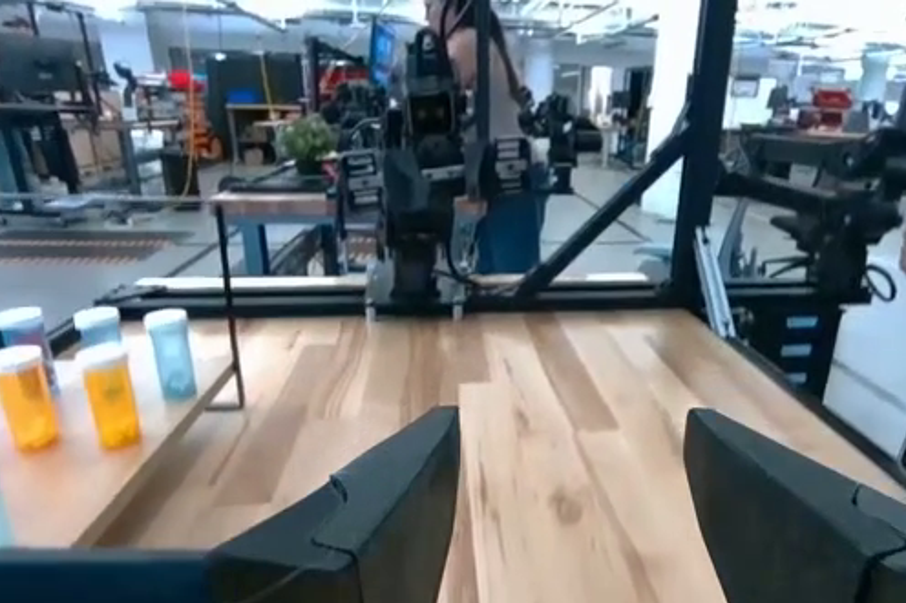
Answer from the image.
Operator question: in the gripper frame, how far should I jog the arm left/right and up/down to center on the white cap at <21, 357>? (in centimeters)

Go 31.1 cm left and 7.5 cm down.

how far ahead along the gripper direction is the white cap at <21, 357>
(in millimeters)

It's 222 mm.

